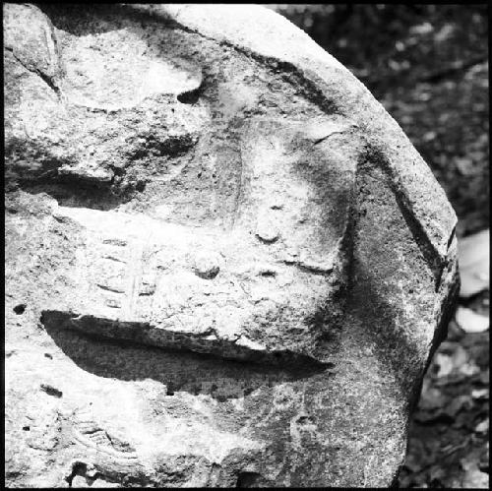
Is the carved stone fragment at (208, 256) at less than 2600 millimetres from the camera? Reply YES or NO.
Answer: YES
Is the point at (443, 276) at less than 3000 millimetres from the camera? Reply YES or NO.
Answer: YES
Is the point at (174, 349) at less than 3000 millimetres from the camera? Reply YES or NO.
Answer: YES
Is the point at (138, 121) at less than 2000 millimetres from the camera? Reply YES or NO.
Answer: YES
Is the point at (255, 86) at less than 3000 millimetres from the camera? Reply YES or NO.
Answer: YES
